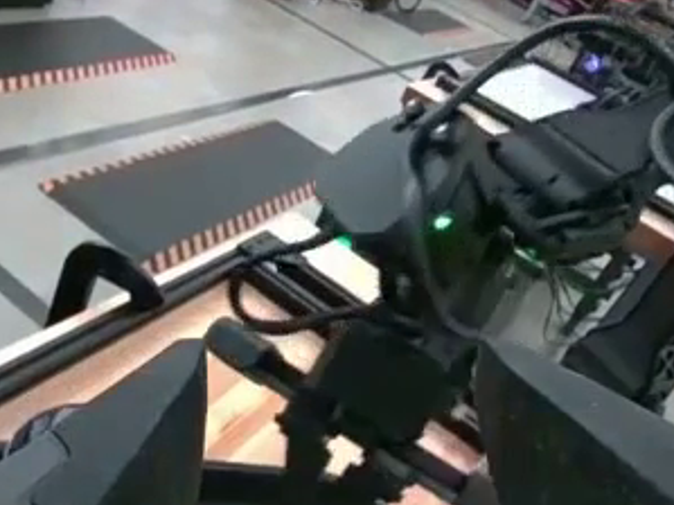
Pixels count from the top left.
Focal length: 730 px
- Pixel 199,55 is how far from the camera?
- 376 centimetres
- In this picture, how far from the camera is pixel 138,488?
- 7 centimetres
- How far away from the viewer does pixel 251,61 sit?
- 400 centimetres
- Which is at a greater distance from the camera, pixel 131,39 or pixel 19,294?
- Pixel 131,39
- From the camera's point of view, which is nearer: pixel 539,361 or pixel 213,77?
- Pixel 539,361
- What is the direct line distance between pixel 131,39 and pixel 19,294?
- 213 centimetres
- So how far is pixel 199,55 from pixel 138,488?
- 391 centimetres
